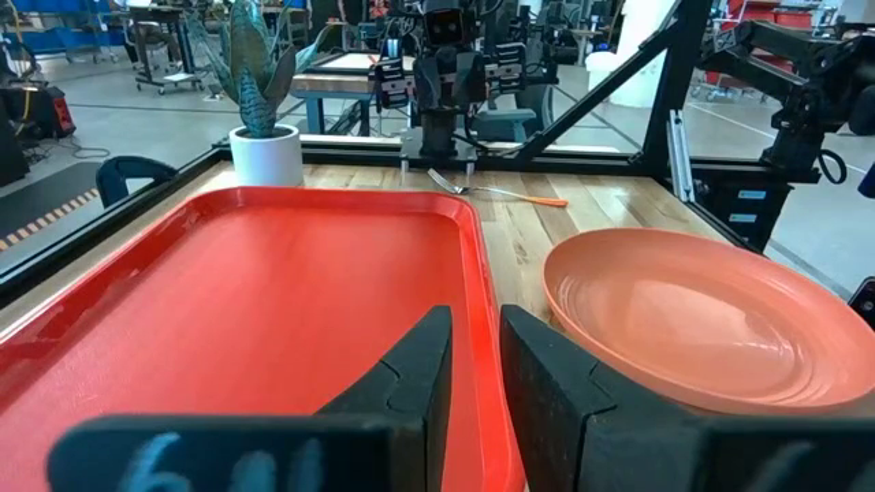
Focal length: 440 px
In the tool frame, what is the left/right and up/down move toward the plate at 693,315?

Right: 218 millimetres and down: 136 millimetres.

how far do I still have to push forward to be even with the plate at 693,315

Around 259 millimetres.

